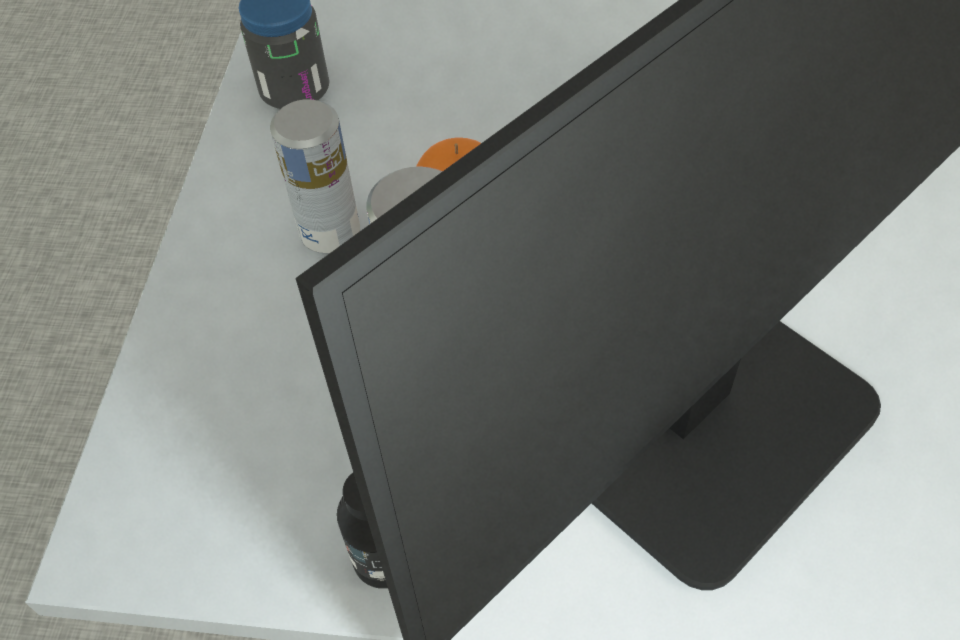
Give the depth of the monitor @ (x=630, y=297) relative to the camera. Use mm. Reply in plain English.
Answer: Its depth is about 469 mm.
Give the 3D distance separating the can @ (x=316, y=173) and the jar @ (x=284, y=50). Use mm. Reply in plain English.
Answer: It comes to 184 mm.
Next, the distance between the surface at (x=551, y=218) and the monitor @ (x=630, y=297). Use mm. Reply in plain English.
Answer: About 116 mm, straight-line.
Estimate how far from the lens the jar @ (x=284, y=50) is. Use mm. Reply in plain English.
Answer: The depth is 918 mm.
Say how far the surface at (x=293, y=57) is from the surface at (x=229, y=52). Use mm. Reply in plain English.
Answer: Roughly 1545 mm.
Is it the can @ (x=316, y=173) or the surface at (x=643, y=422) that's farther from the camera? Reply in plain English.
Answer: I think the can @ (x=316, y=173).
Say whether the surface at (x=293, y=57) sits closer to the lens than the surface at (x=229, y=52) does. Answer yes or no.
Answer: yes
